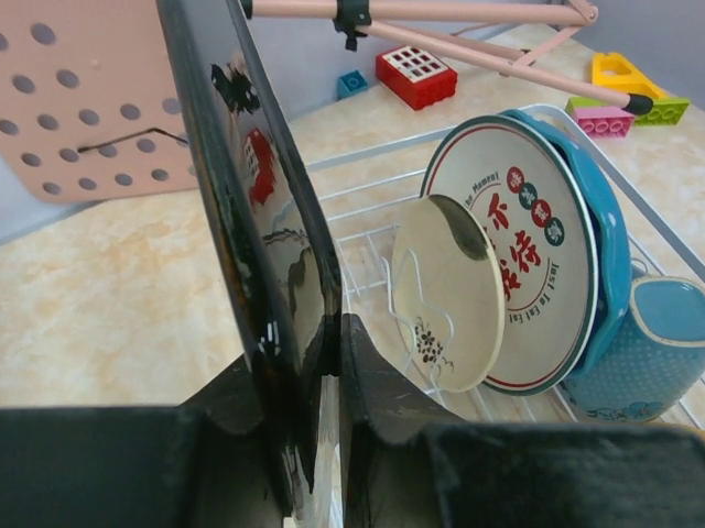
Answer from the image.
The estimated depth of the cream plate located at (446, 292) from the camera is thirty-seven centimetres.
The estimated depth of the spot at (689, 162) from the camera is fifty-six centimetres.
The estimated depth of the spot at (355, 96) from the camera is sixty-five centimetres.
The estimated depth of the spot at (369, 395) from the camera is eight centimetres.
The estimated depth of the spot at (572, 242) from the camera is twenty-nine centimetres.
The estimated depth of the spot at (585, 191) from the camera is twenty-seven centimetres.
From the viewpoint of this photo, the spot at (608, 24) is seventy-three centimetres away.
